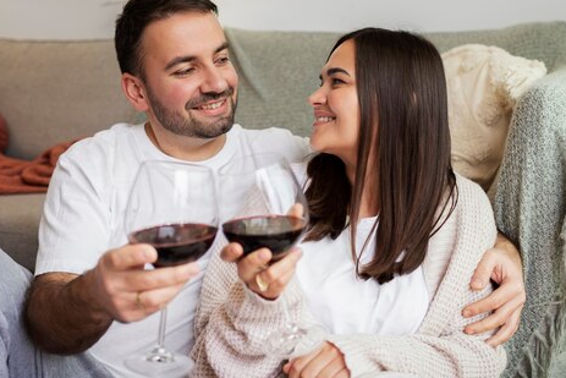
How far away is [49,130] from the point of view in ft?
9.14

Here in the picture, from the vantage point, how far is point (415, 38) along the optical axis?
51.6 inches

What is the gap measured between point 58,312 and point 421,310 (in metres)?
0.58

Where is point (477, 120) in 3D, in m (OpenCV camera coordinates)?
(0.47, -0.17, 1.71)

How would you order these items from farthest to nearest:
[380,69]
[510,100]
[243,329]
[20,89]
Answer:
1. [20,89]
2. [510,100]
3. [380,69]
4. [243,329]

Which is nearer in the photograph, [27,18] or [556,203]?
[556,203]

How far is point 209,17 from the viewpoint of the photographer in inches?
57.6

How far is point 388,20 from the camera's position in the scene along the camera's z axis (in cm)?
251

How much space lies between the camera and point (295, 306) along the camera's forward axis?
1039 millimetres

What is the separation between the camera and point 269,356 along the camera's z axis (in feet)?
3.55

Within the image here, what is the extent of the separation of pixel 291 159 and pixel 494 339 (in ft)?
1.87

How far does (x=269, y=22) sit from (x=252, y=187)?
2.00m

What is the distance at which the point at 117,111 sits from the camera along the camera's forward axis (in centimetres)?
267

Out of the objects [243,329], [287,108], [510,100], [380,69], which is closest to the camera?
[243,329]

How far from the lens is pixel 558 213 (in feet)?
4.46

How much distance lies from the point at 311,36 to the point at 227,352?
1.43m

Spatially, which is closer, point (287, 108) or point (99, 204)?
point (99, 204)

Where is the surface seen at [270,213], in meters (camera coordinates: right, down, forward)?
(-0.01, 0.03, 0.83)

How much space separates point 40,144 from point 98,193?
1.63m

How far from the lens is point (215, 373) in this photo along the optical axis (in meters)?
1.13

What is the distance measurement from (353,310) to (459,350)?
0.18m

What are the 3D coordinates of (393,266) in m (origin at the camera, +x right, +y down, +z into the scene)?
(0.19, 0.13, 1.23)
